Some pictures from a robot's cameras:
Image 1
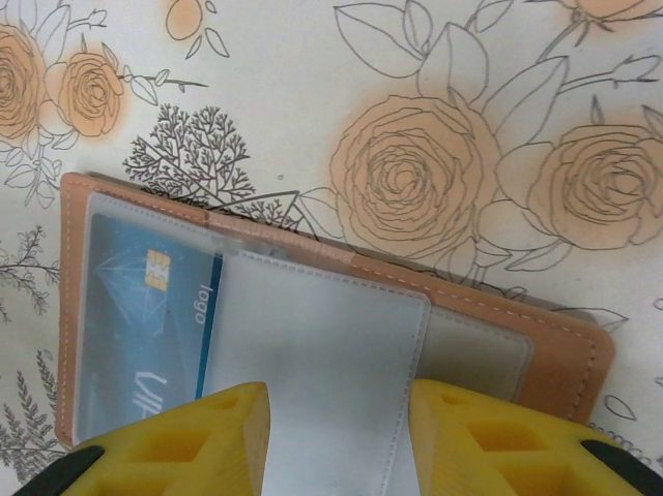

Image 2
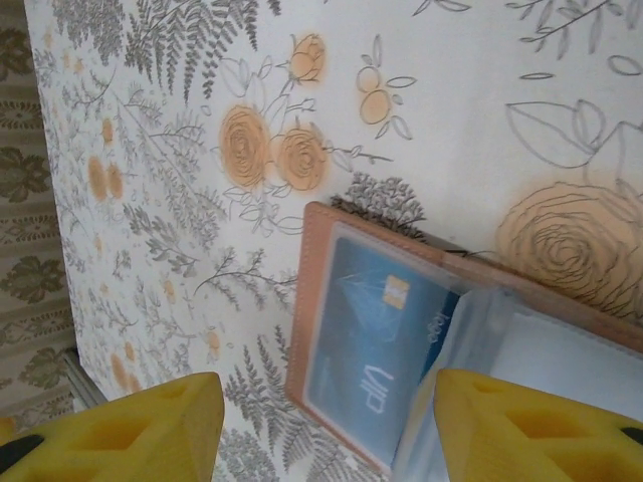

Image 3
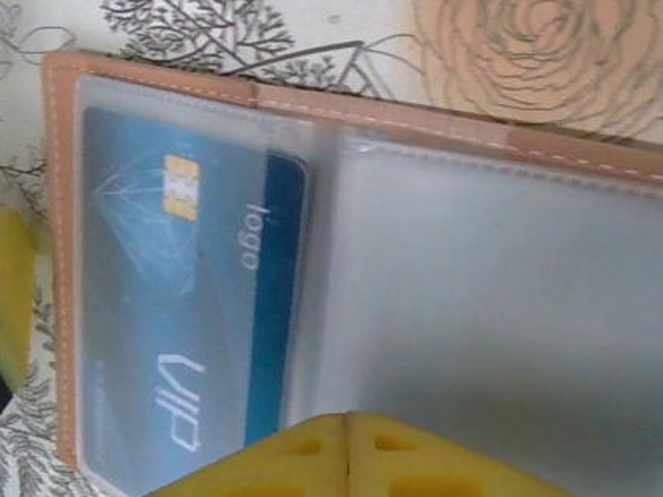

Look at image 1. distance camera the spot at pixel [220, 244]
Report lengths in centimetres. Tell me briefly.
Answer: Roughly 11.3 cm.
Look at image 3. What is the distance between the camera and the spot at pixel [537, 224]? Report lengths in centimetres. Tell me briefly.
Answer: Looks like 8.9 cm.
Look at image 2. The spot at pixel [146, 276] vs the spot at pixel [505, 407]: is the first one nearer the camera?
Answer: no
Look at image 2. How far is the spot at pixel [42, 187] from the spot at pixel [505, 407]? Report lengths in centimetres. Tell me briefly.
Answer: 59.2 cm or so.
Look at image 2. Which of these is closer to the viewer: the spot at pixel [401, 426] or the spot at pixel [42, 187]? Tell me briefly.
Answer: The spot at pixel [401, 426], it seems.
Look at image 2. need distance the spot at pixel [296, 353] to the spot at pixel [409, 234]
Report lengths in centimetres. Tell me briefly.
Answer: Around 8.2 cm, point to point.
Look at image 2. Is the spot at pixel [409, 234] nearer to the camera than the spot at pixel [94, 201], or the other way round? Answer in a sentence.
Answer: The spot at pixel [409, 234] is nearer the lens.
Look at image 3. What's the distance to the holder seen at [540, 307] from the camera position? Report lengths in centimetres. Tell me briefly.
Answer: Approximately 9.2 cm.
